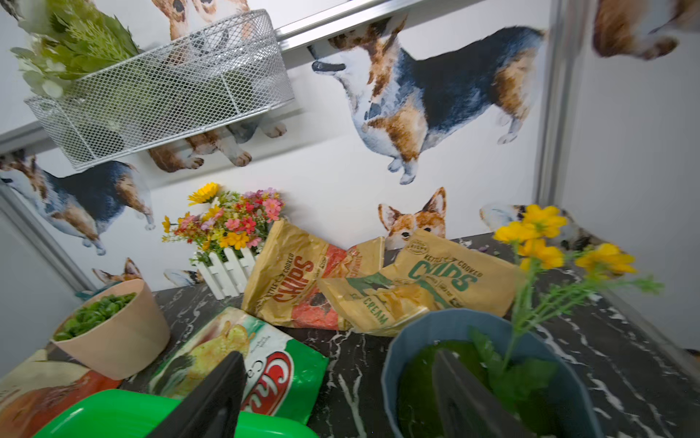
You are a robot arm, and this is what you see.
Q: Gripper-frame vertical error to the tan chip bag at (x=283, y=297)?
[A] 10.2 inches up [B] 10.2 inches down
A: [B]
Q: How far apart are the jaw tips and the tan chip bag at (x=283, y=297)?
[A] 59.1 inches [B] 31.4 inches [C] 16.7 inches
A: [C]
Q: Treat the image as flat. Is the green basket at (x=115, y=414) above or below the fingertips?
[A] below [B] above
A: [A]
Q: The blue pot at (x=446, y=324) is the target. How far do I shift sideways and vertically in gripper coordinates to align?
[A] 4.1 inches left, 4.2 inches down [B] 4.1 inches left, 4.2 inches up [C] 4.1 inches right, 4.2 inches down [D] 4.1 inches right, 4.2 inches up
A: [C]
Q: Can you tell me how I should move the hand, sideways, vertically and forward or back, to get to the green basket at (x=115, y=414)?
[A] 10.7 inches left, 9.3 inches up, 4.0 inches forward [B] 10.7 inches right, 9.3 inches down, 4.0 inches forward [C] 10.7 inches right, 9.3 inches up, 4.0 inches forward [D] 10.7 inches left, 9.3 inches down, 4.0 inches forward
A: [D]
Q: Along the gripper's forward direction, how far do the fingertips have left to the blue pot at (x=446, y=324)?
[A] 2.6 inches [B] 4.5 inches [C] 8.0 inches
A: [B]
